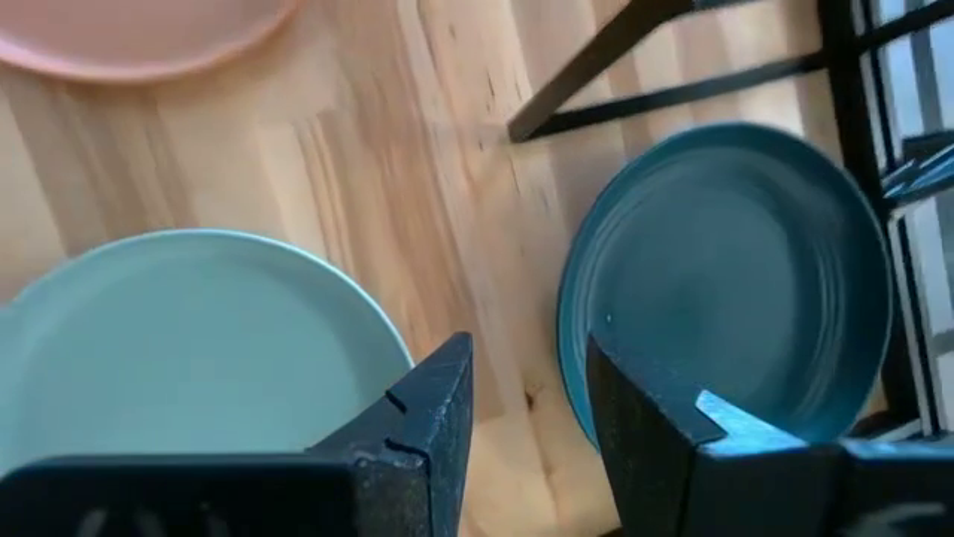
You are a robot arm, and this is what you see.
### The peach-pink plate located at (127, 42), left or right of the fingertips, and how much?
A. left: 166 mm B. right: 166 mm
A

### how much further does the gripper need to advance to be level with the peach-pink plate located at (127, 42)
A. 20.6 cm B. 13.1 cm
B

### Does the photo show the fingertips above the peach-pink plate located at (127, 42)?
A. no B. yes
A

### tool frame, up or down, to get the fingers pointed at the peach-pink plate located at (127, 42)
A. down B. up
B

